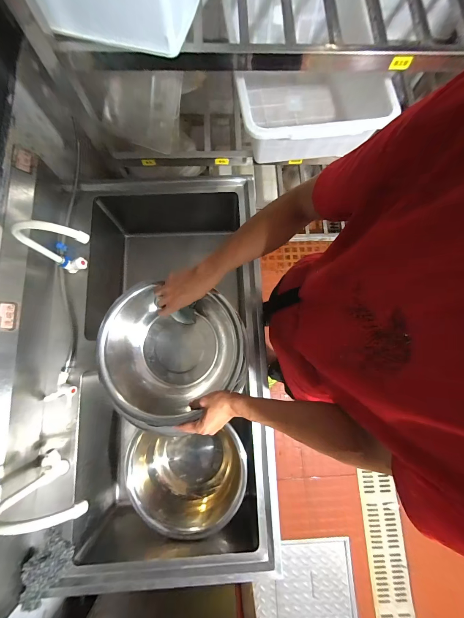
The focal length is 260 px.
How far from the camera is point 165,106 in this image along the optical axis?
2.581 feet

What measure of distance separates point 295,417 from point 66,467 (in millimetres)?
677

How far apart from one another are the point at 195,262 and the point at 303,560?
1686mm

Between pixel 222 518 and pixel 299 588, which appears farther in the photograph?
pixel 299 588

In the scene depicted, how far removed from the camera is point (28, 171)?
75.5 cm

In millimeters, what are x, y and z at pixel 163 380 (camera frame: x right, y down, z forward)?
(-179, 186, 665)

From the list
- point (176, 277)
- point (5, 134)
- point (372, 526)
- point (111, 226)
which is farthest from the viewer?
point (372, 526)

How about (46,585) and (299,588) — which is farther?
(299,588)

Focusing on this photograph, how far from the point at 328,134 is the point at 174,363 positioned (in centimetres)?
76.7

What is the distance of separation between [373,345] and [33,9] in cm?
88.6

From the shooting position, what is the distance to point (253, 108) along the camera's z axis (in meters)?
0.894

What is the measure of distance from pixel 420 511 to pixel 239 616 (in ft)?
3.438

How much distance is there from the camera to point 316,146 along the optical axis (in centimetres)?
78.0

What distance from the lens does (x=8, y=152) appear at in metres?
0.720

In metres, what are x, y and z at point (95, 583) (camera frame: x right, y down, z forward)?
(-0.354, 0.714, 0.663)

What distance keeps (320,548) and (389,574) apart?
45.1 centimetres

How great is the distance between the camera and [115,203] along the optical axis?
940 millimetres

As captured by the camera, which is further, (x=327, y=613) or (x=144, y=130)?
(x=327, y=613)

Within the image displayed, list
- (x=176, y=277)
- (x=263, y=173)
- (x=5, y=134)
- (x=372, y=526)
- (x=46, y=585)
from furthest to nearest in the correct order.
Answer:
1. (x=372, y=526)
2. (x=263, y=173)
3. (x=5, y=134)
4. (x=46, y=585)
5. (x=176, y=277)

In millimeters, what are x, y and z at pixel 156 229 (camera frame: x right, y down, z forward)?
(-325, -347, 1106)

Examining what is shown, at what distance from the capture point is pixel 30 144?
884 millimetres

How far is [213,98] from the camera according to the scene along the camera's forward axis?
1.161 m

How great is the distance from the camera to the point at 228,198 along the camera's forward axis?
36.58 inches
